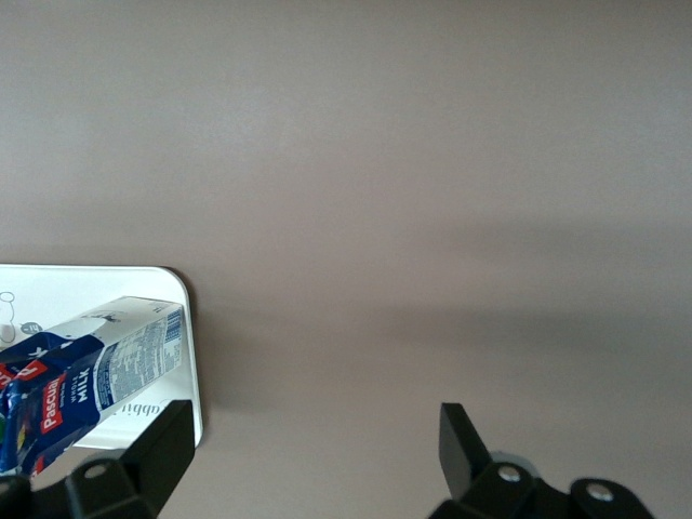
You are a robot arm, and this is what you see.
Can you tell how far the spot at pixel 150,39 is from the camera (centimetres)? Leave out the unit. 38.5
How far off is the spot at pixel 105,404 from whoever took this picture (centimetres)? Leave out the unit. 34.8
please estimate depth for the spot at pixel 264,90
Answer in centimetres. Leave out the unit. 38.0
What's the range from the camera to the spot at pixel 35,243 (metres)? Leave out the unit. 0.451
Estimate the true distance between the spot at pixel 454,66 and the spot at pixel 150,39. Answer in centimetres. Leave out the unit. 27.9
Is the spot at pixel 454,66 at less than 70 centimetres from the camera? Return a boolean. True
